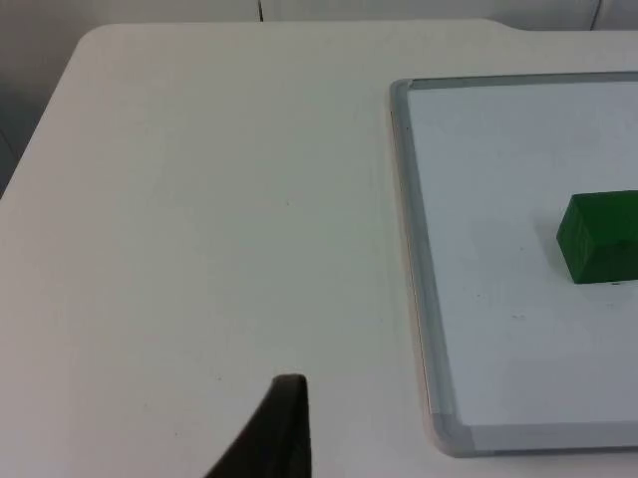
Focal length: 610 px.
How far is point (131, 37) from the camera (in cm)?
69.8
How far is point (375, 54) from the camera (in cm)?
66.7
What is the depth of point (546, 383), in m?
0.411
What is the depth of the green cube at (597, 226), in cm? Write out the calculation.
Actual span ≈ 6.6 cm
Endpoints: (597, 192), (597, 282)
Span in the image = 282 − 192 = 90 px
Depth = focal length × actual span ÷ span in the image = 610 × 6.6 ÷ 90 = 44.7 cm
